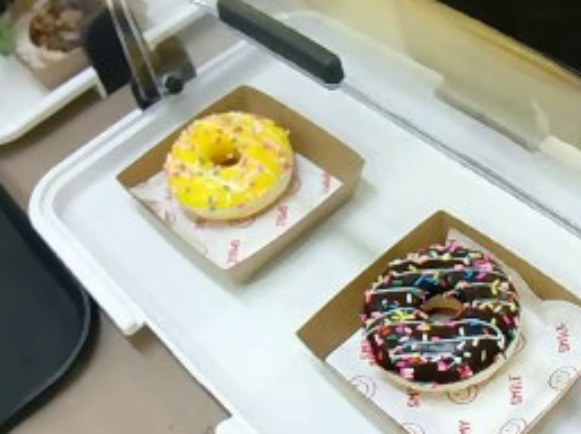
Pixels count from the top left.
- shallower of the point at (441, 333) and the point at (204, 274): The point at (441, 333)
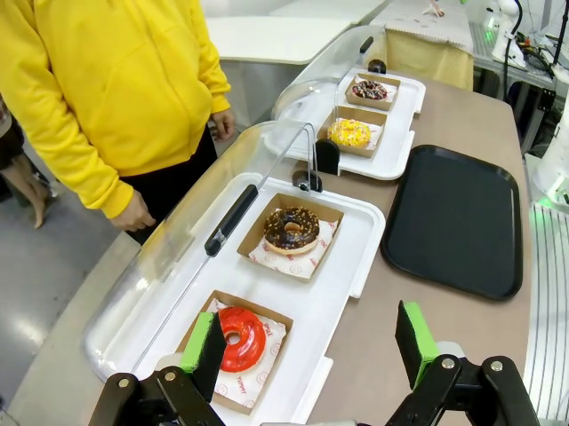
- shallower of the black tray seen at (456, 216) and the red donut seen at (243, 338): The red donut
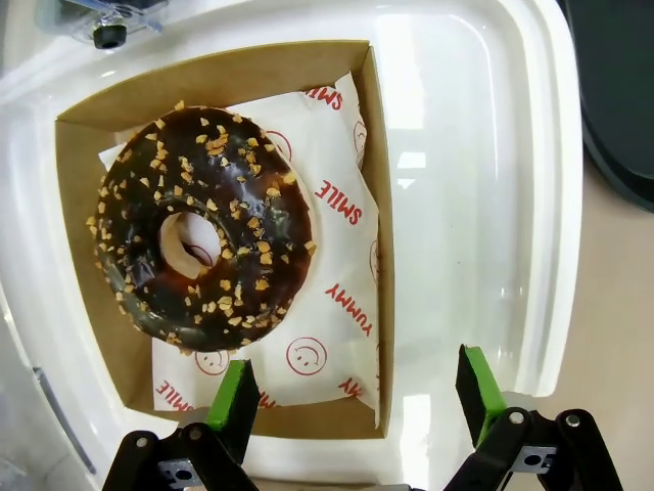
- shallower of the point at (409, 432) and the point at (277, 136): The point at (277, 136)
